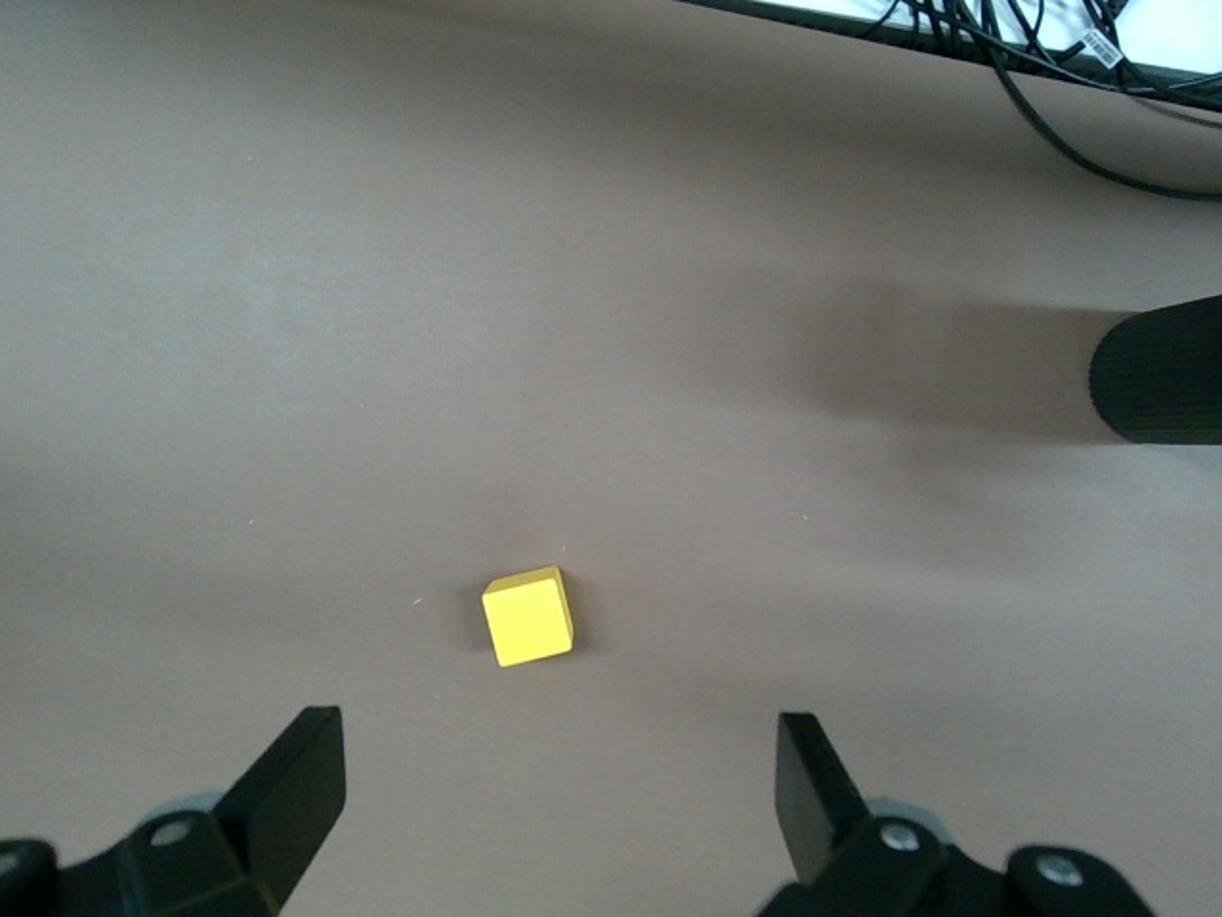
The real-world width of the block is close to 5.5 centimeters.
The z-distance from the camera to the block is 47.9 centimeters.
